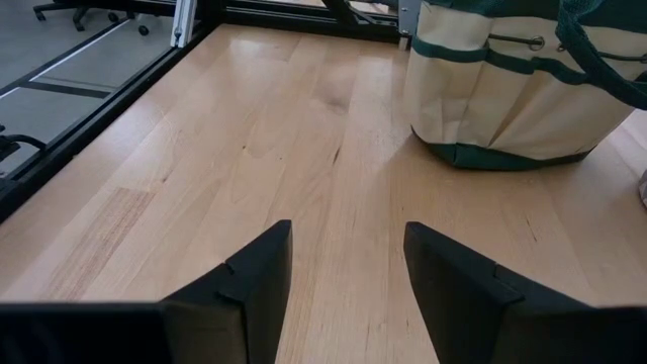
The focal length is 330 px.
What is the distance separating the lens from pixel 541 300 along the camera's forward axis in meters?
0.059

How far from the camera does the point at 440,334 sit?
0.082m

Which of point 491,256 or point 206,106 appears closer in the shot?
point 491,256

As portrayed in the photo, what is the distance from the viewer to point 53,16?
8.615ft

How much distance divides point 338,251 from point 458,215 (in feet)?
0.346

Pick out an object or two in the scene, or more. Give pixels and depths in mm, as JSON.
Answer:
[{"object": "bag", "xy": [516, 91], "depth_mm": 252}]

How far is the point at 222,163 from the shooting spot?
11.55 inches

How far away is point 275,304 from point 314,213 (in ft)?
0.578

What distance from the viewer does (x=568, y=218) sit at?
0.269m

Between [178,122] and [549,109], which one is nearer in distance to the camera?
[549,109]

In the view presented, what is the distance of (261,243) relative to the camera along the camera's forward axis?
0.087 metres

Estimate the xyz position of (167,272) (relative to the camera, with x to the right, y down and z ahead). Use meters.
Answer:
(-0.102, 0.061, 0.214)

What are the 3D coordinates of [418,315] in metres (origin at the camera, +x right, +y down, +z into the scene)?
(0.060, 0.085, 0.203)

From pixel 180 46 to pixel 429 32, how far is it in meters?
0.346

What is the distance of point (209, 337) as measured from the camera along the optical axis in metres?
0.047

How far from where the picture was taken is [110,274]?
0.211m

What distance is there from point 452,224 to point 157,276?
0.708ft

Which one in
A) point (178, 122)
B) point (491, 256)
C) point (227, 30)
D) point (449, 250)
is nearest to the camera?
point (449, 250)
